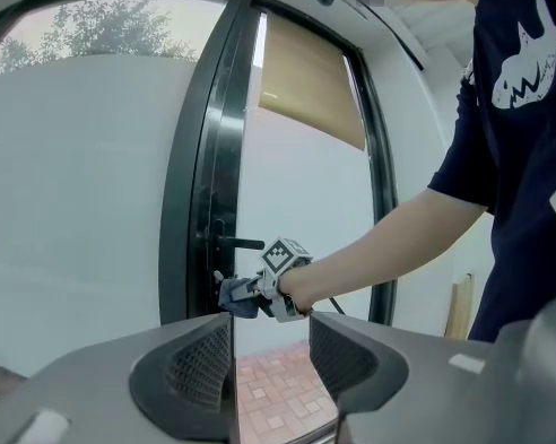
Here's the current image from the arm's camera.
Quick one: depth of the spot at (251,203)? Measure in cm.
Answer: Around 50cm.
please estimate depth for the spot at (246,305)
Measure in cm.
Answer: 36cm, roughly.
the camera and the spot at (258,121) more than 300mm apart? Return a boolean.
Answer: True
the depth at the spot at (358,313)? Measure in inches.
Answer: Around 26in.
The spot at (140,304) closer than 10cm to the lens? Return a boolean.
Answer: False
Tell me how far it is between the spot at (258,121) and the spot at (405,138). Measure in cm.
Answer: Just about 75cm.
